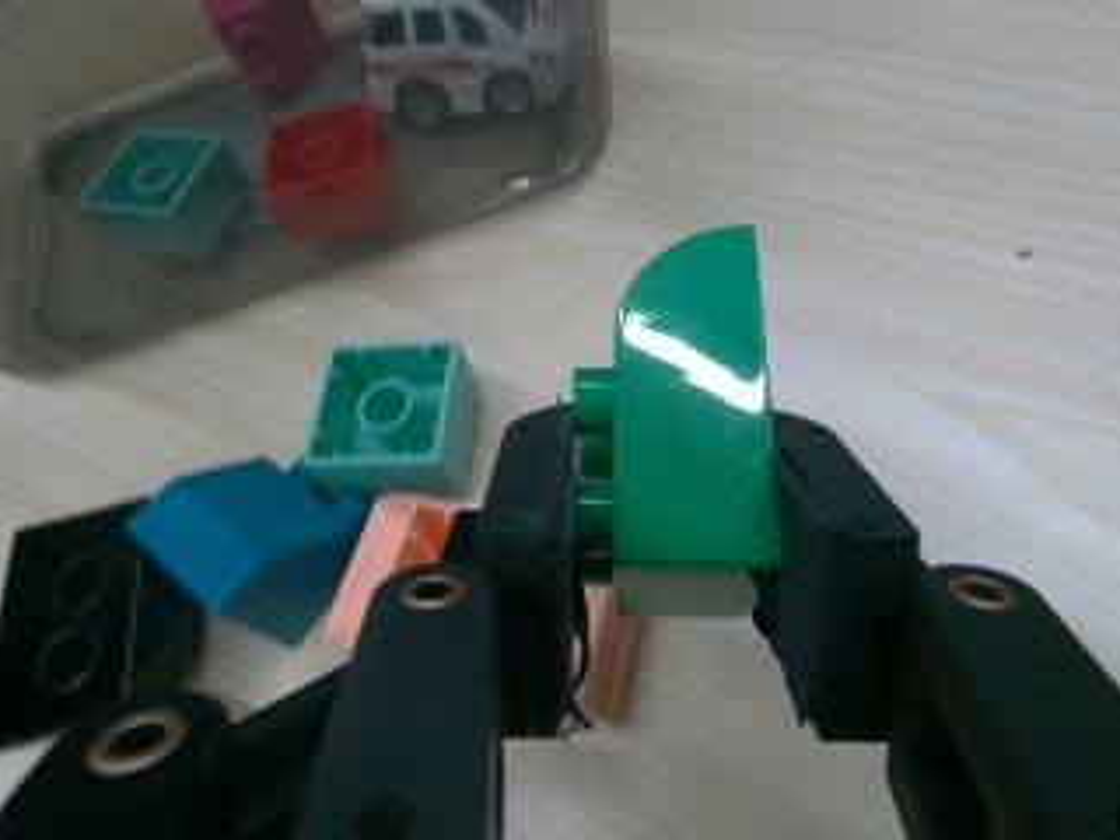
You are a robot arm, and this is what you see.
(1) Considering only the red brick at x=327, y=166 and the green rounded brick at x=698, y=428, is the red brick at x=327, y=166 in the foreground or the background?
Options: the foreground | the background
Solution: the background
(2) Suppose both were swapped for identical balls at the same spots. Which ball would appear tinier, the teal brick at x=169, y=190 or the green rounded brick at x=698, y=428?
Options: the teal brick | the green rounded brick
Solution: the teal brick
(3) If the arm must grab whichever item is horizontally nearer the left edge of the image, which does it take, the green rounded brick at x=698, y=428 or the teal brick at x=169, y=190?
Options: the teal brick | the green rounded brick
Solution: the teal brick
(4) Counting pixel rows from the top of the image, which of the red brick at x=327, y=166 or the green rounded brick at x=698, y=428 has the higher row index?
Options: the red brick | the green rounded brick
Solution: the green rounded brick
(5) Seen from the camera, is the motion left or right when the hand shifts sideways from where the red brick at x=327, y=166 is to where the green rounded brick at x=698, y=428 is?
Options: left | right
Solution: right
